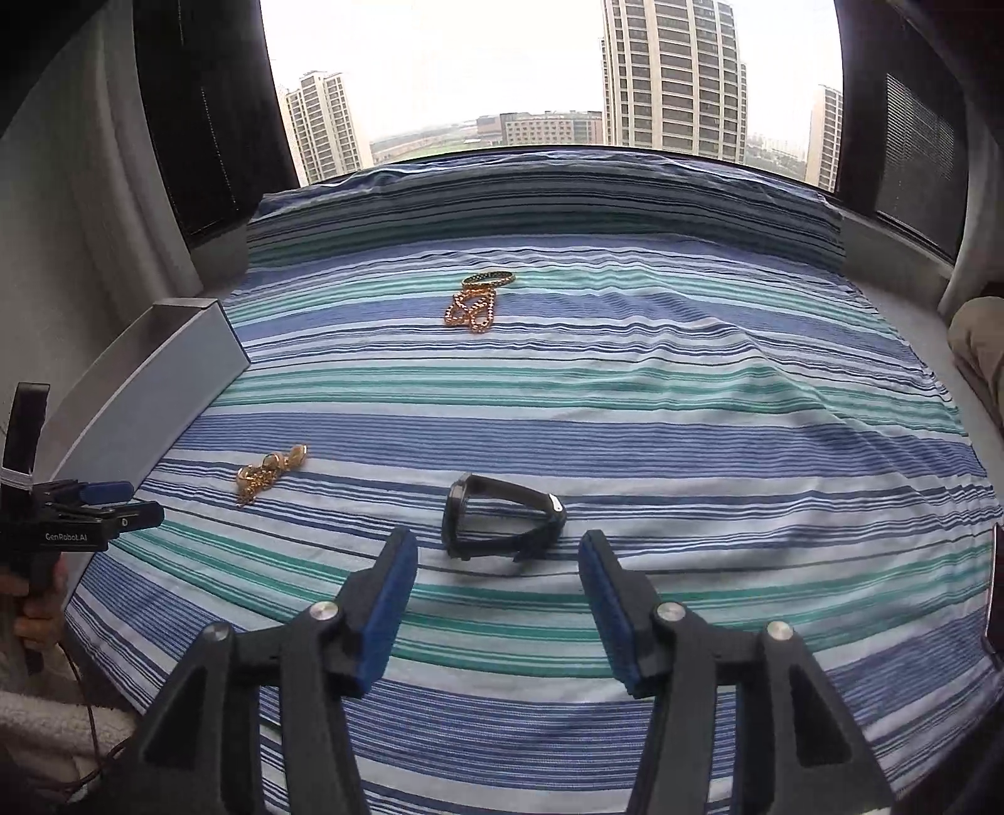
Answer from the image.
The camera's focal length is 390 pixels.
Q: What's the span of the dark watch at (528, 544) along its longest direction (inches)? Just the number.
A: 2.6
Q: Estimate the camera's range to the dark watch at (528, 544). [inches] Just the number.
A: 8.4
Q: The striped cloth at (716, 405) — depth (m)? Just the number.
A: 0.281
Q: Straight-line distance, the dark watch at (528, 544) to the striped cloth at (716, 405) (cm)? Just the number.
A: 19.6
